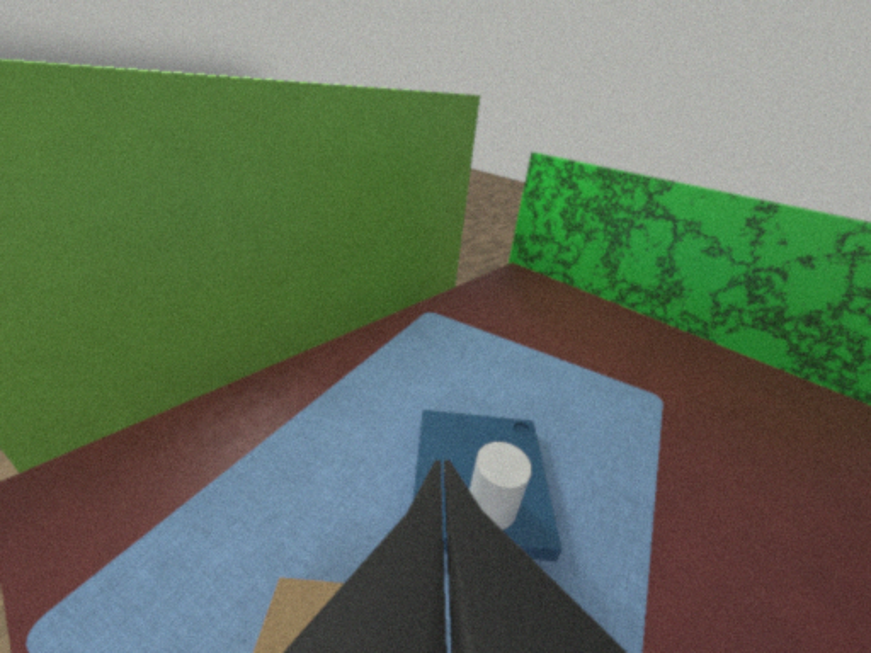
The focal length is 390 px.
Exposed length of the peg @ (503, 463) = 64 mm
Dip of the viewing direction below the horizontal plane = 33°
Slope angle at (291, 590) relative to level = 0°
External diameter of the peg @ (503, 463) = 48 mm
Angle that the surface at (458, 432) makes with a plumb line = 90°
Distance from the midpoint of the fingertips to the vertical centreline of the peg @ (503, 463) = 145 mm
